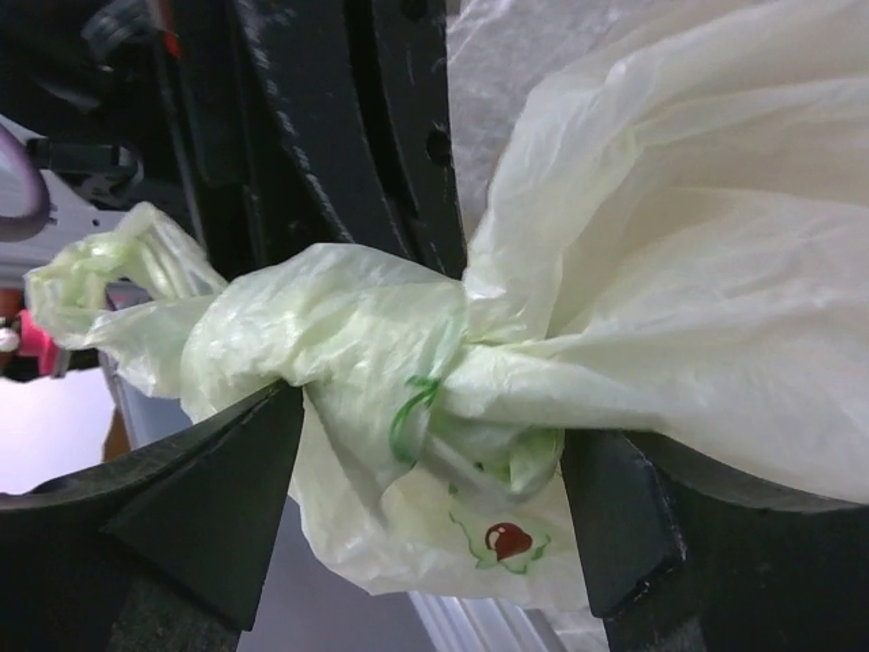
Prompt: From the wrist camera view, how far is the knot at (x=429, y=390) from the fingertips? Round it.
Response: 4cm in a straight line.

